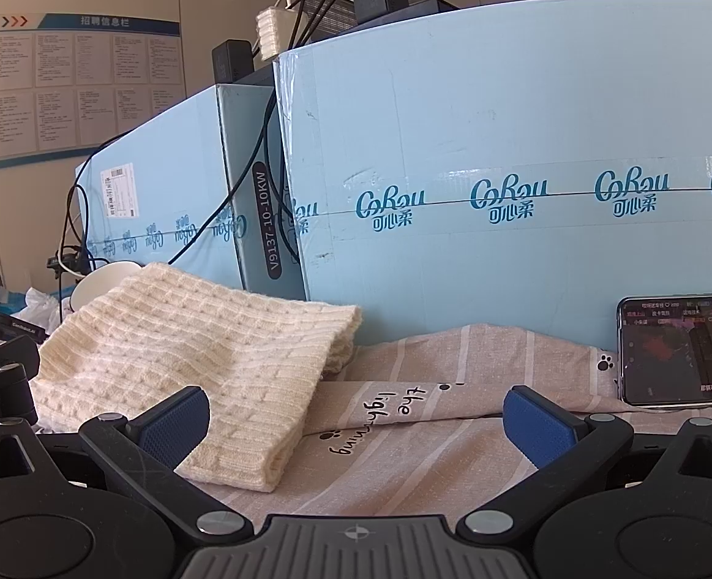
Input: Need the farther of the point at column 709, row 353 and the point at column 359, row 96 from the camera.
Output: point at column 359, row 96
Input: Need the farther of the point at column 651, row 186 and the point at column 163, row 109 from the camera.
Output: point at column 163, row 109
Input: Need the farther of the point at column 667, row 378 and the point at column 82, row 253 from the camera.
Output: point at column 82, row 253
